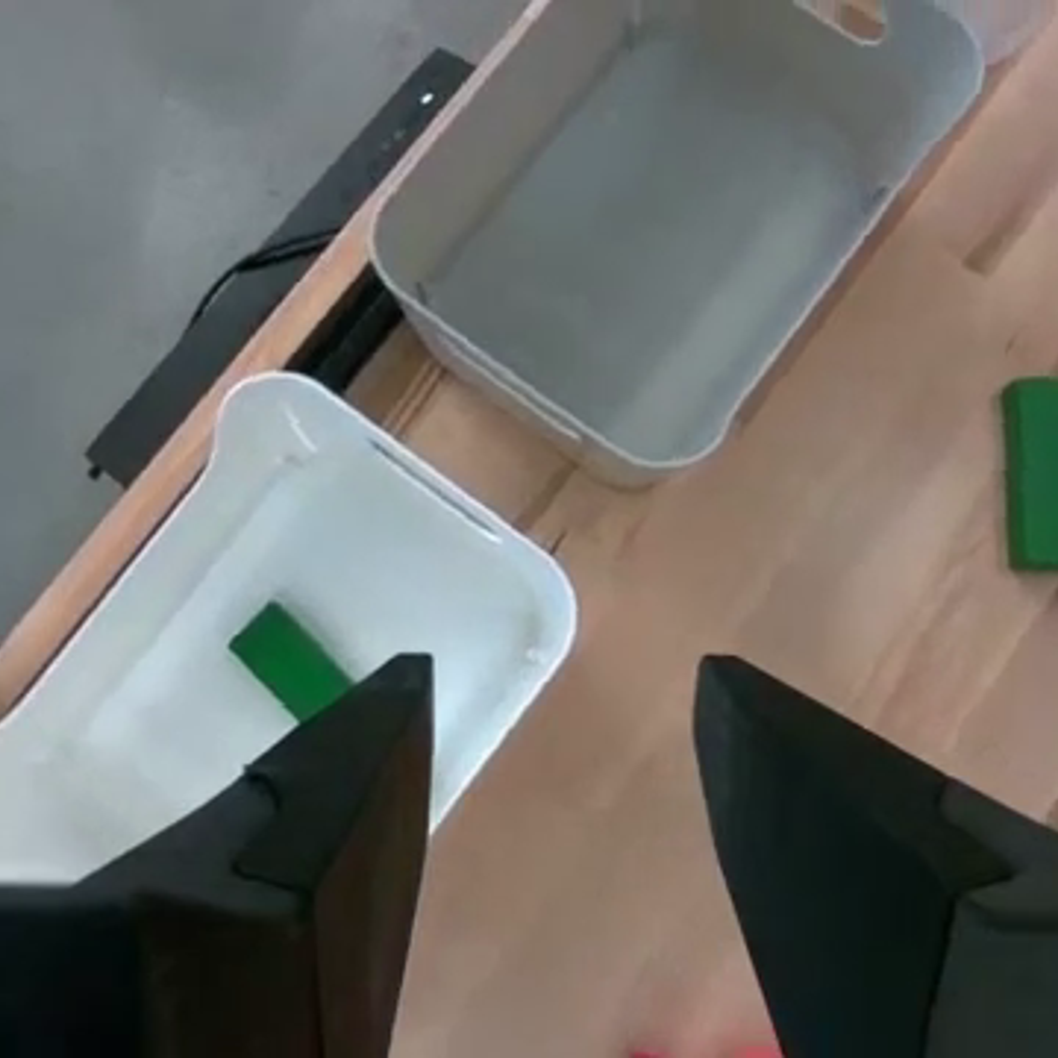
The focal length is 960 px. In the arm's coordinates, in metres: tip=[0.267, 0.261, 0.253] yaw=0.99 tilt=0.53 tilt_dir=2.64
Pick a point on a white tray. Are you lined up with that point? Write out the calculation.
White tray: pixel (427, 530)
Where the gripper would land: (556, 710)
Error right in the image ~ -0.049 m
Error up in the image ~ 0.069 m
Image right, in the arm's axes = (cos(yaw), sin(yaw)) = (cos(0.99), sin(0.99)) = (0.549, 0.836)
Image up, in the arm's axes = (-sin(yaw), cos(yaw)) = (-0.836, 0.549)
Move = error right * image right + error up * image up = -0.049 * (0.549, 0.836) + 0.069 * (-0.836, 0.549) = (-0.085, -0.003) m
Target = tip + move = (0.267, 0.261) + (-0.085, -0.003) = (0.182, 0.258) m
Length of the move = sqrt((-0.085)**2 + (-0.003)**2) = 0.085 m
Lined up (within 0.02 m)? 0.085 >= 0.02, so no
